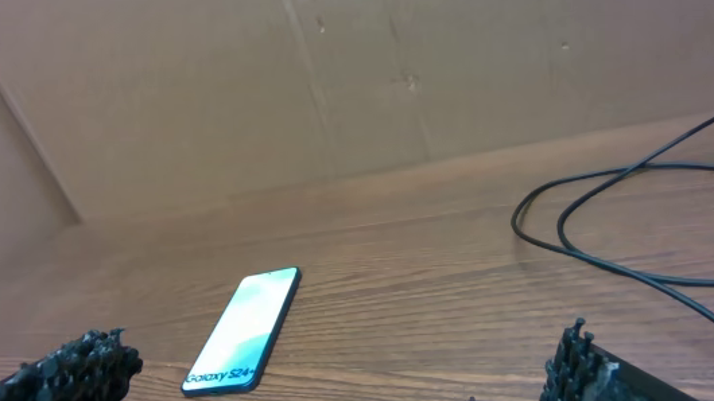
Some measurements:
The estimated depth of point x=50, y=199 from the camera is 102 centimeters.
From point x=143, y=322 to point x=499, y=67 it is 54 centimeters.
From the viewpoint of this photo, point x=323, y=136 is 69 centimeters away.
Of point x=143, y=322 and point x=658, y=206, the one with the larger depth is point x=143, y=322.
Seen from the camera, point x=602, y=259 lies at a depth of 36 centimeters.
A string stretched from point x=658, y=206 to point x=602, y=273 would measure 10 centimeters.
The distance separating point x=50, y=199 and point x=602, y=259 is roughly 115 centimeters.
